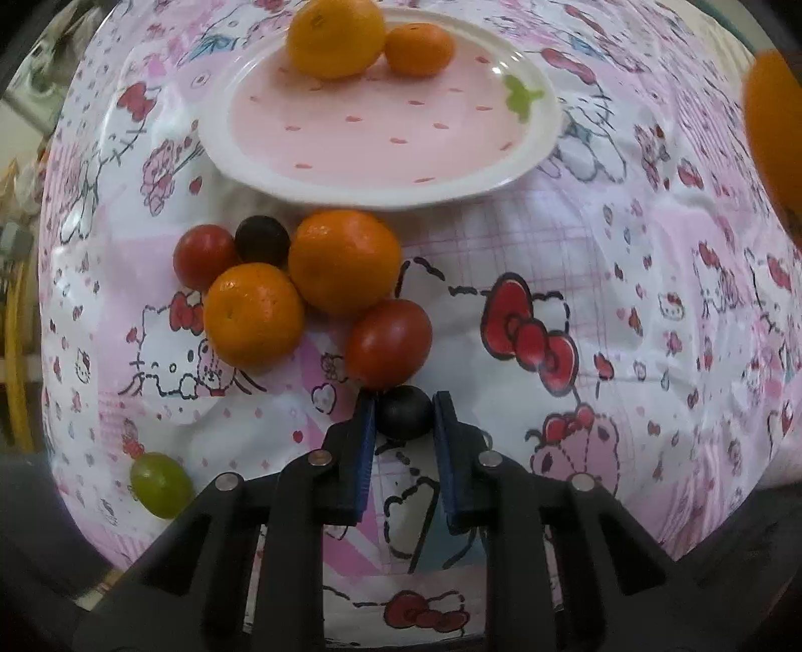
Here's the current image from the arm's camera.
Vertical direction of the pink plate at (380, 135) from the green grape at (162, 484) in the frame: up
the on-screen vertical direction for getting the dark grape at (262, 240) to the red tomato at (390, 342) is down
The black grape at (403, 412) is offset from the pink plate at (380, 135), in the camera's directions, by 1cm to the right, 13cm down and 3cm back.
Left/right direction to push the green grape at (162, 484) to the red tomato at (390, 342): right.
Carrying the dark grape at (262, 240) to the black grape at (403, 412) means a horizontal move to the right in the frame.
